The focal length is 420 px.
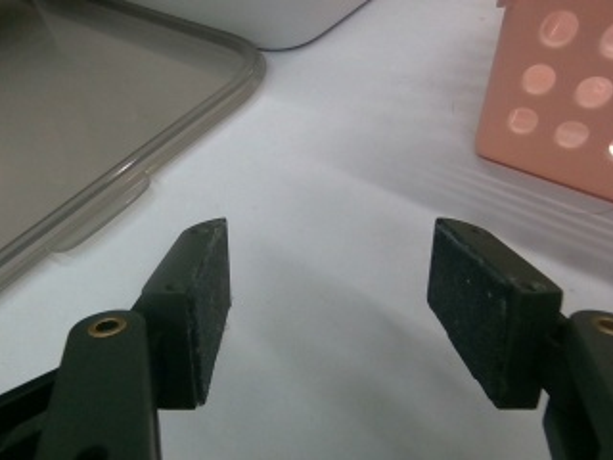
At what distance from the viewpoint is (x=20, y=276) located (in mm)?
141

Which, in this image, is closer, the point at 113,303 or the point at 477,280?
the point at 477,280

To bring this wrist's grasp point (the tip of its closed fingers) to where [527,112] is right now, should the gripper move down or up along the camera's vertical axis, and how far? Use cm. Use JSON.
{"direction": "up", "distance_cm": 4.4}

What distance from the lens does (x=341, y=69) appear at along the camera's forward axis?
0.681ft

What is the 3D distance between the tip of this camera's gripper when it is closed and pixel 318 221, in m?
0.036

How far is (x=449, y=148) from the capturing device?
0.165 meters

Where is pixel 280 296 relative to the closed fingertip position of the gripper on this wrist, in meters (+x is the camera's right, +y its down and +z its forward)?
(-0.014, 0.014, 0.017)

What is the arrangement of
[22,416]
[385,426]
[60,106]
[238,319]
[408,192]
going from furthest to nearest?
[60,106]
[408,192]
[238,319]
[385,426]
[22,416]

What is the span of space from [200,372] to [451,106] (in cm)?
15.9

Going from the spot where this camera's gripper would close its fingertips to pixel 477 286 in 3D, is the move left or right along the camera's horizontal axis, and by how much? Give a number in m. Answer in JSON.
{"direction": "right", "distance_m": 0.026}

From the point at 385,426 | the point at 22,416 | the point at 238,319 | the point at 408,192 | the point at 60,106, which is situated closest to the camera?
the point at 22,416

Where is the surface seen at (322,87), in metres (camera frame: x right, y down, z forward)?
(0.008, -0.068, 0.199)

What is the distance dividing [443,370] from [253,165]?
0.103 metres

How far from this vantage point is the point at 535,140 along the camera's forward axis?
140mm

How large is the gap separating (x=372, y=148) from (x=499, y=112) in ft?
0.157

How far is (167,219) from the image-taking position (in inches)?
6.02

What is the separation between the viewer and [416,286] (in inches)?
5.02

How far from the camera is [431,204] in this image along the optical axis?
0.148 m

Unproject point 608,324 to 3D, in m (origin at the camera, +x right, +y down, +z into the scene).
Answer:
(0.047, 0.015, 0.066)

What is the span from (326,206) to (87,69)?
6.64 inches

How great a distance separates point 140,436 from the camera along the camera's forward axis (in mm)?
45

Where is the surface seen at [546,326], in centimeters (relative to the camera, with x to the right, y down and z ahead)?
(3.9, 1.6, 6.9)

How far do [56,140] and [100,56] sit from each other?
7.5 centimetres

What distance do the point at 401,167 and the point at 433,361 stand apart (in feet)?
0.250

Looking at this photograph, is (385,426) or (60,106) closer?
(385,426)

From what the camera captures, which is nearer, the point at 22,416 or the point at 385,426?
the point at 22,416

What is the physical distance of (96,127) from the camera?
7.50 inches
